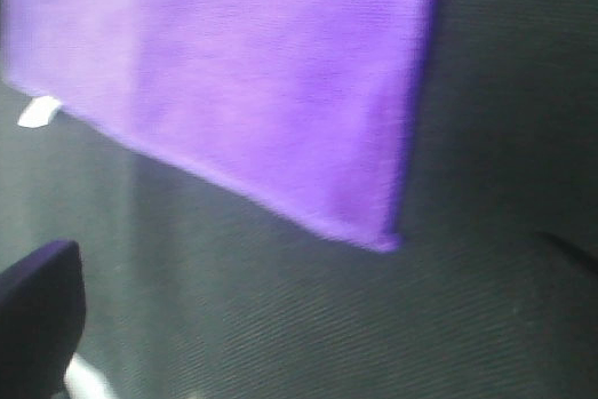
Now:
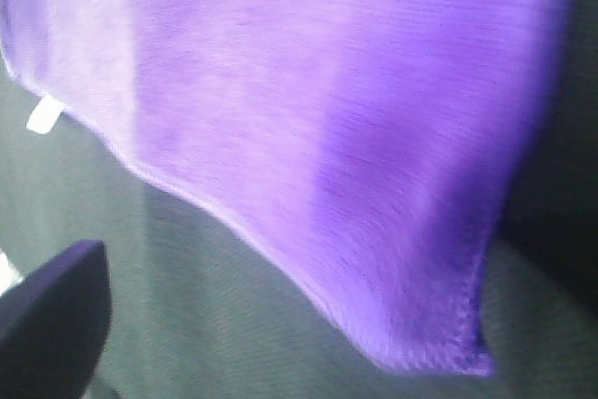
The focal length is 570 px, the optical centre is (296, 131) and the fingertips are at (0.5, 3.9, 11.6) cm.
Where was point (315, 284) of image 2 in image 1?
[276, 195]
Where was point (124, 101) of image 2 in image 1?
[120, 86]
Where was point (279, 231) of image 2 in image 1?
[248, 166]
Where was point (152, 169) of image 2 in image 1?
[144, 140]
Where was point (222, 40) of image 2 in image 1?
[206, 30]
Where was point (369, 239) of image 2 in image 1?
[320, 154]
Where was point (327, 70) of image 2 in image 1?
[290, 42]
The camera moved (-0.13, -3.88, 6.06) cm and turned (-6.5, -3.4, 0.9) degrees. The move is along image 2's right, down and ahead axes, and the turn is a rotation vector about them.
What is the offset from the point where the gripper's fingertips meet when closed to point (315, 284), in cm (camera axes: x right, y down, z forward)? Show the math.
Match in image 1: (276, 195)
Lens distortion: small
Without the rotation = (276, 195) rotated by (6.5, 3.4, -0.9) degrees = (310, 130)
Parallax in y = 130 - 284 = -154 px
Pixels from centre = 130 - 131 = -1 px
Depth = (focal length * move down - pixels from centre * move ahead) / parallax = (570 * (-3.88) - (-1) * 6.06) / (-154) = (-2211.6 - (-6.06)) / (-154) = -2205.54 / (-154) = 14.3 cm
Right of the camera = (x - centre x) * depth / focal length = (315 - 296) * 14.3 / 570 = 0.5 cm
Down from the camera = (y - centre y) * depth / focal length = (284 - 131) * 14.3 / 570 = 3.8 cm
Offset = (right, down, depth) - fingertips = (0.5, 3.8, 14.3) - (0.5, 3.9, 11.6) = (0.0, -0.1, 2.7) cm
If I closed now, would that point be between the fingertips? no
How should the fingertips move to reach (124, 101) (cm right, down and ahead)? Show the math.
Match in image 1: (120, 86)
Lens distortion: small
Without the rotation = (120, 86) rotated by (6.5, 3.4, -0.9) degrees = (153, 24)
Parallax in y = 24 - 101 = -77 px
Pixels from centre = 24 - 131 = -107 px
Depth = (focal length * move down - pixels from centre * move ahead) / parallax = (570 * (-3.88) - (-107) * 6.06) / (-77) = (-2211.6 - (-648.42)) / (-77) = -1563.18 / (-77) = 20.3 cm
Right of the camera = (x - centre x) * depth / focal length = (124 - 296) * 20.3 / 570 = -6.1 cm
Down from the camera = (y - centre y) * depth / focal length = (101 - 131) * 20.3 / 570 = -1.1 cm
Offset = (right, down, depth) - fingertips = (-6.1, -1.1, 20.3) - (0.5, 3.9, 11.6) = (-6.6, -5.0, 8.7) cm
If I closed now, would that point be between the fingertips? no
